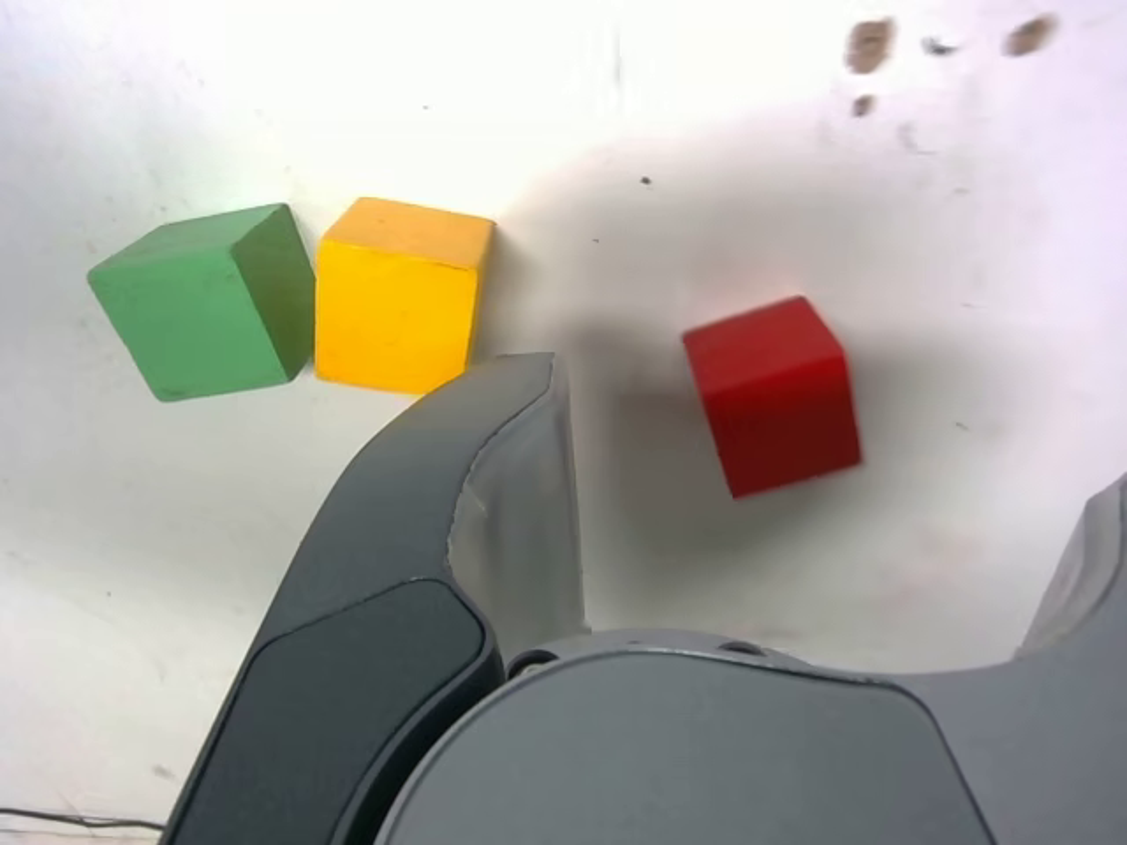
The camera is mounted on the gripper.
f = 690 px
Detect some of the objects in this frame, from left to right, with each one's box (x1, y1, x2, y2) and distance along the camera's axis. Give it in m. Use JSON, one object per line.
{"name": "green cube", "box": [88, 204, 313, 401], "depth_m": 0.174}
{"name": "yellow cube", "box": [315, 199, 493, 394], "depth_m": 0.170}
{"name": "red cube", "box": [683, 298, 861, 498], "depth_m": 0.187}

